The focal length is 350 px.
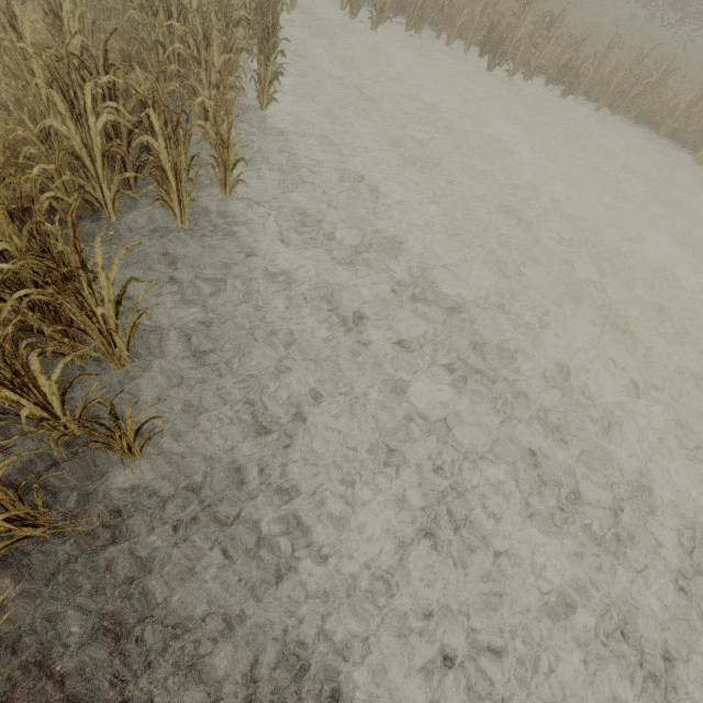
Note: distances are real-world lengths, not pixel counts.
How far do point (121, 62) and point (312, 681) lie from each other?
675 centimetres

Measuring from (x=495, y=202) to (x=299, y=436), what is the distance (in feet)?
24.2

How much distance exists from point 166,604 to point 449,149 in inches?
408

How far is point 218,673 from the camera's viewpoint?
2.81 metres

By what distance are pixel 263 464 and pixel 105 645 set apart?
176cm

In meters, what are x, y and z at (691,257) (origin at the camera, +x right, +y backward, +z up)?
(9.36, -9.68, 2.59)

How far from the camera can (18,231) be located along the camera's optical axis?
9.57 feet

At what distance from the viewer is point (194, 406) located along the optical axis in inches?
151

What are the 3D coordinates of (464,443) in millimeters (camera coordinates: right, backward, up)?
(1468, -4582, -1196)

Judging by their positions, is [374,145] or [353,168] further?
[374,145]

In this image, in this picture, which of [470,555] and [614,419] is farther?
[614,419]

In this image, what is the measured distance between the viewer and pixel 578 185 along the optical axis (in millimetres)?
10180

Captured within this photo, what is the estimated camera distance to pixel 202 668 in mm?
2801

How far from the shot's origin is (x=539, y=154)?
34.6 feet

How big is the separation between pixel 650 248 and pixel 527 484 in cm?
868

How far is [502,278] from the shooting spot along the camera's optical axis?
22.1 feet

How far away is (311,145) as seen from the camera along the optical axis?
723 cm

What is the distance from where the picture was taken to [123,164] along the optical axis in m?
4.79

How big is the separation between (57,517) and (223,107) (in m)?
5.83

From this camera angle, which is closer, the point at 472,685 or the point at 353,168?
the point at 472,685

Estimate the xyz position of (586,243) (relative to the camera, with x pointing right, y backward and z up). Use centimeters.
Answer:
(568, -851, 262)

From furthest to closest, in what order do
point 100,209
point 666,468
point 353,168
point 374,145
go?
point 374,145 → point 353,168 → point 666,468 → point 100,209

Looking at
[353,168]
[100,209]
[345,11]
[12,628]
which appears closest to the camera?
[12,628]
